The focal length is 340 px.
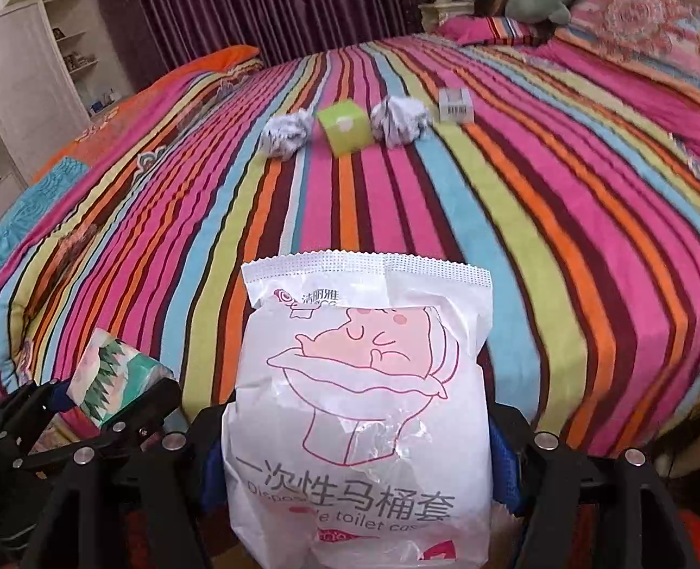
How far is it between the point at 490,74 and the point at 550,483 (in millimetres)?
735

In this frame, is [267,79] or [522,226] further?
[267,79]

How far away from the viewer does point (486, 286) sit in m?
0.110

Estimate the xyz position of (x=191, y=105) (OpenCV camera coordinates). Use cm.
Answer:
(-47.6, -53.4, 81.0)

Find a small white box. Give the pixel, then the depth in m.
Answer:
[454, 105], 0.380 m

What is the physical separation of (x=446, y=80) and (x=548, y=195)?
436mm

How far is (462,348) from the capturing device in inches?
3.58

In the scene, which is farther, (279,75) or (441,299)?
(279,75)

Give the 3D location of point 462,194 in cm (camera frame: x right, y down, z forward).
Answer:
(10.5, -8.5, 29.2)

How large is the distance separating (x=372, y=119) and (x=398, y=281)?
328 mm

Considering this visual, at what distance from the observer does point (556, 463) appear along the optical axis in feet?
0.197

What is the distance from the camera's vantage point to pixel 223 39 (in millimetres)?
2154

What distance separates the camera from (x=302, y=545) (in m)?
0.069

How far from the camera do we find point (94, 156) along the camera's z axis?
1.905 feet

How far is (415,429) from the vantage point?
0.240ft

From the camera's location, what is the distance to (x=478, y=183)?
0.979 ft

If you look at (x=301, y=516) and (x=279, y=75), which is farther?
(x=279, y=75)

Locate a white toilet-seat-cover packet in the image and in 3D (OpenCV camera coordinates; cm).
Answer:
(361, 420), at (0.2, 3.1, 7.3)

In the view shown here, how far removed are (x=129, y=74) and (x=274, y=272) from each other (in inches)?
144.29
